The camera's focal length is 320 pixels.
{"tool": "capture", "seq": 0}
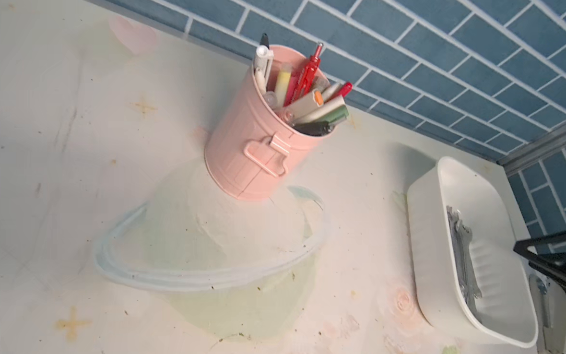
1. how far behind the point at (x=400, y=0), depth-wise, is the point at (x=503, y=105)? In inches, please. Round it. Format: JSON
{"answer_in": 8}
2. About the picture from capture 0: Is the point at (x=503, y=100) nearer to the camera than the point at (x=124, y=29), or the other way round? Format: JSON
{"answer": "point at (x=124, y=29)"}
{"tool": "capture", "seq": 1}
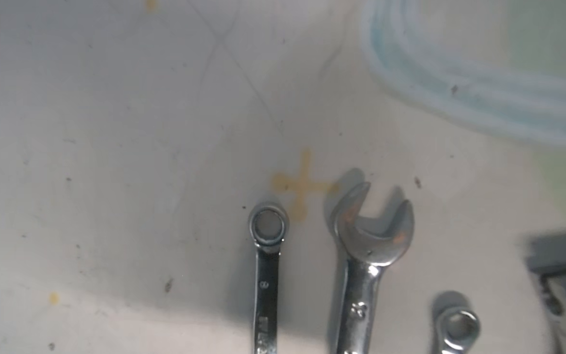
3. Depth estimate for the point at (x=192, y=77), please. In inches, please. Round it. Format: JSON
{"answer_in": 5}
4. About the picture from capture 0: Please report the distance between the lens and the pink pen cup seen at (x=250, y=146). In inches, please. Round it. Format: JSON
{"answer_in": 12}
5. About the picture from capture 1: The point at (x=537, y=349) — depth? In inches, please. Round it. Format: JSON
{"answer_in": 4}
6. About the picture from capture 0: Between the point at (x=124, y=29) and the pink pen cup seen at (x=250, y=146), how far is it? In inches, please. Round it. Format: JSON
{"answer_in": 9}
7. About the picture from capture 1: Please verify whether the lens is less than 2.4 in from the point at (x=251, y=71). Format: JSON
{"answer": false}
